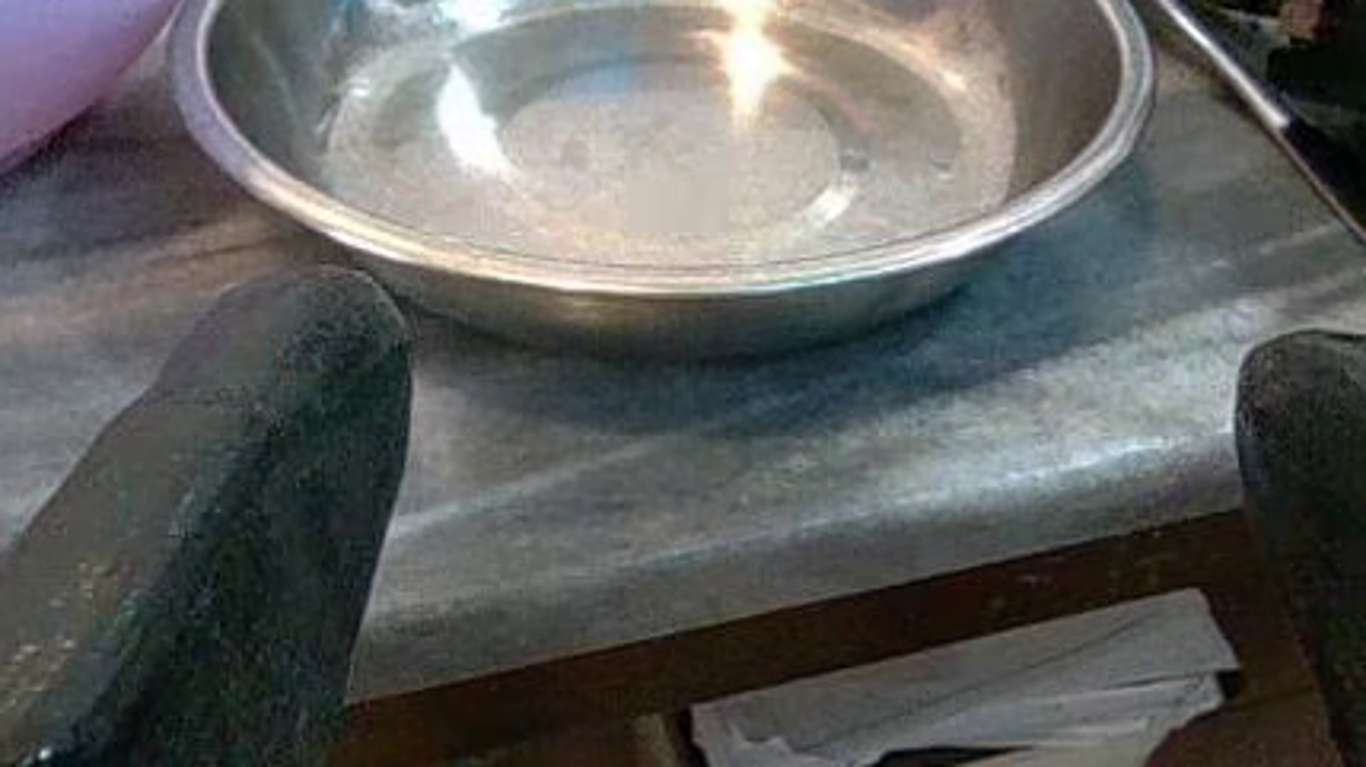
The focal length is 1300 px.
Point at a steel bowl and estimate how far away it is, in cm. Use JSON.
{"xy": [619, 100], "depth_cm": 25.0}
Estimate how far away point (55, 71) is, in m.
0.20
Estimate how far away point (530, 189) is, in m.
0.23
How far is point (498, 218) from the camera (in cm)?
22.3
